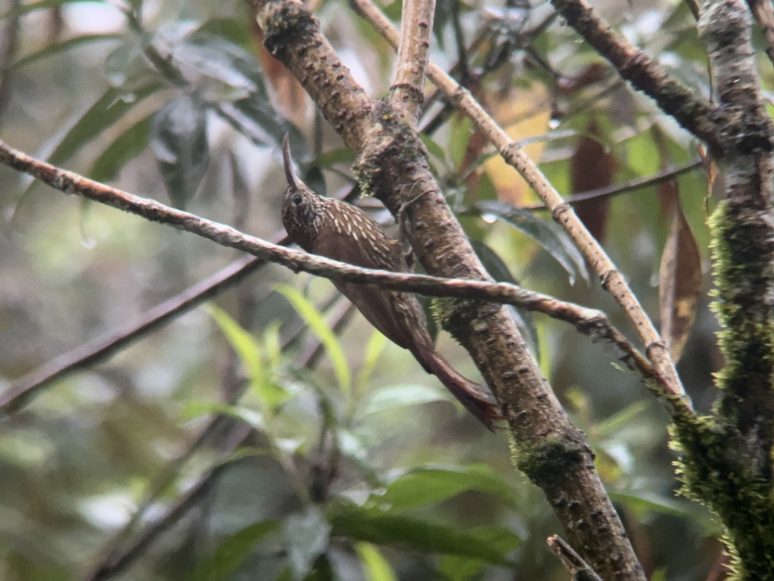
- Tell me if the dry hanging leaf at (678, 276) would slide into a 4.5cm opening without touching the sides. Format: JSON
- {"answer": true}
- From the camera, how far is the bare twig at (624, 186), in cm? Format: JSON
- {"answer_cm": 63.0}
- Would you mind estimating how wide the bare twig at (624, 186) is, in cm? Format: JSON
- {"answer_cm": 0.4}
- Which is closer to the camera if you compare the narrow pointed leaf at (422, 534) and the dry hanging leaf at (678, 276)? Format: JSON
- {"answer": "dry hanging leaf"}
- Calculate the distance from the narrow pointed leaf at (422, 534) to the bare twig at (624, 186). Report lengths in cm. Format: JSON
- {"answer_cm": 22.7}
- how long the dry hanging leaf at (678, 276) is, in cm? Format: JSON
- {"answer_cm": 8.4}
